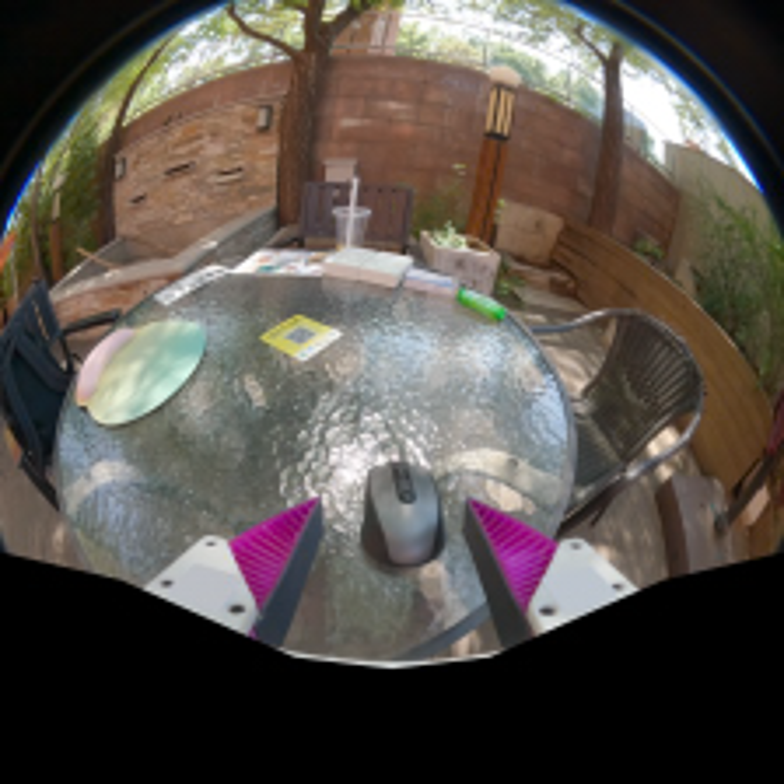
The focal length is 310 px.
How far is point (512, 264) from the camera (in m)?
2.777
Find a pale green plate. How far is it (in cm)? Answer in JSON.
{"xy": [145, 369], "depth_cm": 31.6}
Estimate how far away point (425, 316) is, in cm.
48.1
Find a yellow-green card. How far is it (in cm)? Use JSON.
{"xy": [302, 337], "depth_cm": 40.3}
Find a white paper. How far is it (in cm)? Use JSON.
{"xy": [365, 267], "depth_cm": 54.9}
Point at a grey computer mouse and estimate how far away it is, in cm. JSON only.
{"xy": [404, 512], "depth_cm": 20.1}
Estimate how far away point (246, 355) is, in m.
0.363
